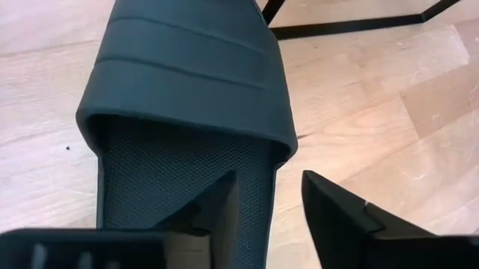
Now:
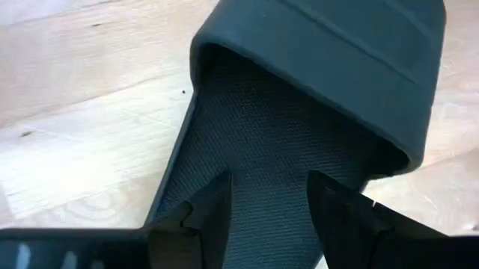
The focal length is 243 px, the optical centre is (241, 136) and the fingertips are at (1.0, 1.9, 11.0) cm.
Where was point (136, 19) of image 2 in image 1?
[14, 77]
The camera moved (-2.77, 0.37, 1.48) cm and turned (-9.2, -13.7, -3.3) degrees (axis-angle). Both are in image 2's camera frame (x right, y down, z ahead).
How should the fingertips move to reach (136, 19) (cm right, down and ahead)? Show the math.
In image 1: (14, 77)
Lens distortion: small
Corrected for the turn = (14, 77) rotated by (9.2, 13.7, 3.3) degrees = (100, 37)
Parallax in x = 100 - 136 = -36 px
Pixels from centre = 100 - 241 = -141 px
Depth = (focal length × move right - pixels from centre × move ahead) / parallax = (243 × (-2.77) - (-141) × 1.48) / (-36) = (-673.11 - (-208.68)) / (-36) = -464.43 / (-36) = 12.9 cm
Right of the camera = (x - centre x) × depth / focal length = (136 - 241) × 12.9 / 243 = -5.6 cm
Down from the camera = (y - centre y) × depth / focal length = (19 - 136) × 12.9 / 243 = -6.2 cm
From the fingertips = (right, down, depth) - fingertips = (-5.6, -6.2, 12.9) - (1.0, 1.9, 11.0) = (-6.6, -8.1, 1.9) cm
Is that point where the fingertips would close? no
